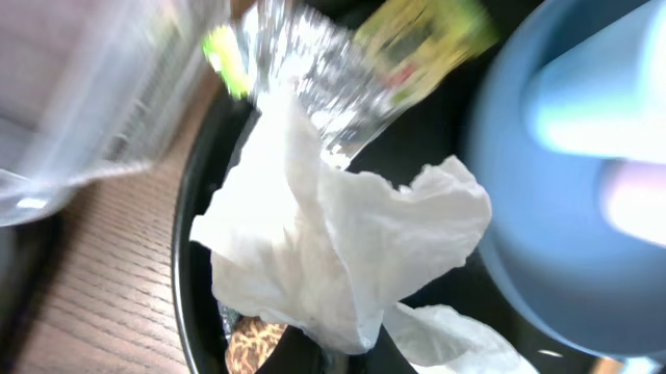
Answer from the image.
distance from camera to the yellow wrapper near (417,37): 7 in
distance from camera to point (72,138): 4 in
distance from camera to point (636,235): 8 in
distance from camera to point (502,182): 8 in
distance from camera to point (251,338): 7 in
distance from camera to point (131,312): 7 in
